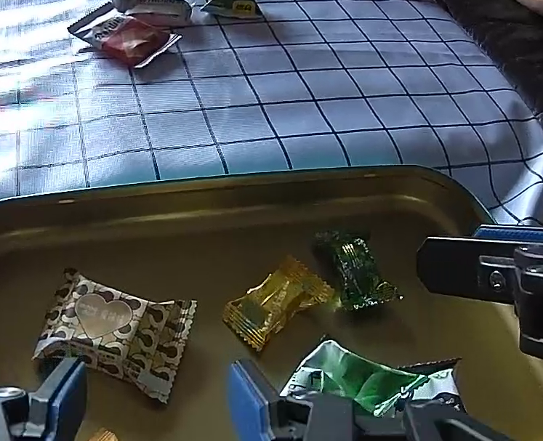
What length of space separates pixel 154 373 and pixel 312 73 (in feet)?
0.872

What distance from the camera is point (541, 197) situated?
1.218 ft

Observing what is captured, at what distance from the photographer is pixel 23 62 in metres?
0.374

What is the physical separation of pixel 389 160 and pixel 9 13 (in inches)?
13.56

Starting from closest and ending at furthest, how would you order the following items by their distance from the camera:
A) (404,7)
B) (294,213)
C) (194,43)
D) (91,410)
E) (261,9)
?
(91,410)
(294,213)
(194,43)
(261,9)
(404,7)

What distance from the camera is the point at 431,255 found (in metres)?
0.179

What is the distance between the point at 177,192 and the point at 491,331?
0.658 feet

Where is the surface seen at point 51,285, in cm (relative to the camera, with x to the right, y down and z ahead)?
(-11.4, 3.4, 26.7)

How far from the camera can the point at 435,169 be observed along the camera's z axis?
1.236ft

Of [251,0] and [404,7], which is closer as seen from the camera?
[251,0]

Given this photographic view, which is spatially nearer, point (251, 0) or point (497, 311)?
point (497, 311)

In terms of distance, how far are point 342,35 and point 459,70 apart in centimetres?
10.9

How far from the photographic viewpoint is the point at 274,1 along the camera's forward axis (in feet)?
1.556

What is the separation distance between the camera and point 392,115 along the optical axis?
394mm

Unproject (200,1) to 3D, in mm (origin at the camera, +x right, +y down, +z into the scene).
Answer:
(-58, -196, 457)

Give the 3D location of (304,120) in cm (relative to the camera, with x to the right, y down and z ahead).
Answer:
(2.4, -6.8, 37.3)

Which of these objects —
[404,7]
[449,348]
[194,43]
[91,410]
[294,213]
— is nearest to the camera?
[91,410]

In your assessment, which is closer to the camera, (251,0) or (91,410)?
(91,410)

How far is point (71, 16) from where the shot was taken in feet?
1.384

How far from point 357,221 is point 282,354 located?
10.6 centimetres

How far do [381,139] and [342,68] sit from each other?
82 millimetres

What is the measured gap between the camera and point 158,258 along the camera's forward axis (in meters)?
0.294

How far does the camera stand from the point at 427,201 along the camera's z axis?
355mm
